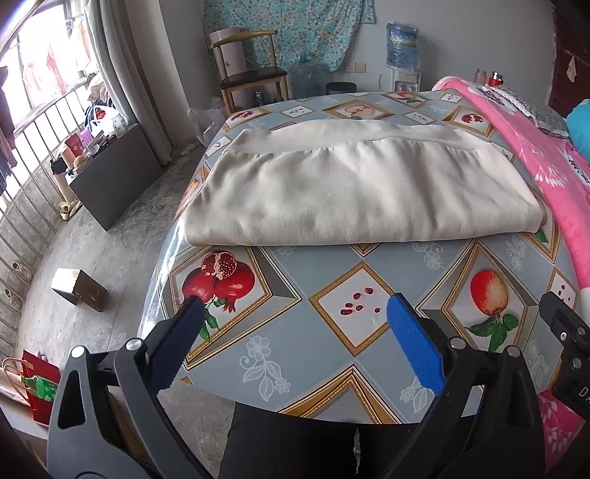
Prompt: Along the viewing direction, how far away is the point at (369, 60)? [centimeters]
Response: Depth: 144.1 cm.

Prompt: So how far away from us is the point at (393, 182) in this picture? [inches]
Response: Estimated at 9.5 in.

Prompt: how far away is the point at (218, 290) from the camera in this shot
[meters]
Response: Approximately 0.237 m.

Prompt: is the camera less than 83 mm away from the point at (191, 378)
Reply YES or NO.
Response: NO

